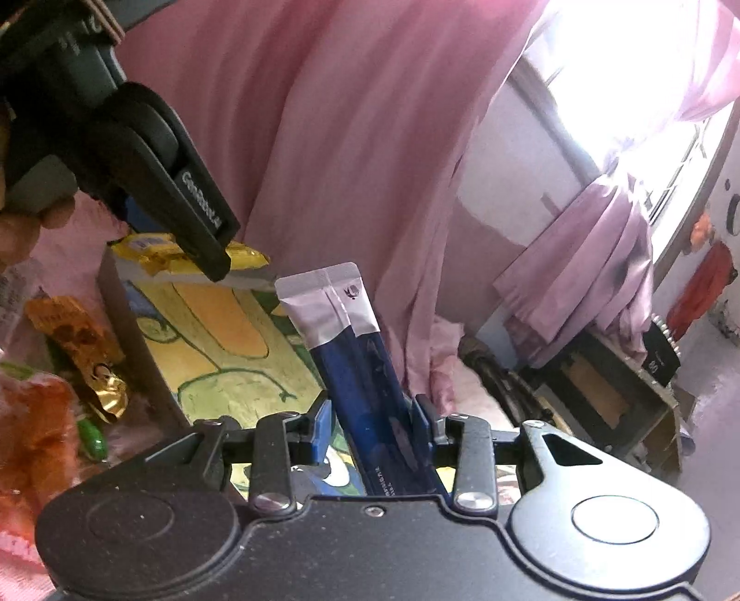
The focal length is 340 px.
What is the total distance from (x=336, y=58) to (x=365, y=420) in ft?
1.458

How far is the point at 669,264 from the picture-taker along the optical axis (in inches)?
33.78

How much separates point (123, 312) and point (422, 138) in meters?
0.435

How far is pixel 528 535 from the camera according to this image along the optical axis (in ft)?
0.148

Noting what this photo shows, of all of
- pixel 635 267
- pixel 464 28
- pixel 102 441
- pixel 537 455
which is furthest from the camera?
pixel 635 267

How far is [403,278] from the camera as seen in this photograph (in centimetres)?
49.6

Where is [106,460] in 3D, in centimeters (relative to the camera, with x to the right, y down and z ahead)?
(-15.3, 8.1, 14.1)

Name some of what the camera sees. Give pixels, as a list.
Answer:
- gold wrapper [70, 333]
- orange bag [33, 426]

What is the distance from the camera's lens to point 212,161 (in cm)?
40.4

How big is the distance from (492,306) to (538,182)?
29.2 centimetres

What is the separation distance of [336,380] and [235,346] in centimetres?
21.5

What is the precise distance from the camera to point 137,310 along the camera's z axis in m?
0.250

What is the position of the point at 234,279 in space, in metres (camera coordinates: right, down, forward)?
(-0.170, -0.049, 0.398)

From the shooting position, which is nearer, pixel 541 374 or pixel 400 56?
pixel 400 56

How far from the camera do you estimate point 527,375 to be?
81.3cm

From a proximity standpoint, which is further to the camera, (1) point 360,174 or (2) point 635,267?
(2) point 635,267

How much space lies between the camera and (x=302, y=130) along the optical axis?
40.4cm

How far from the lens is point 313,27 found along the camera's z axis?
1.138 feet
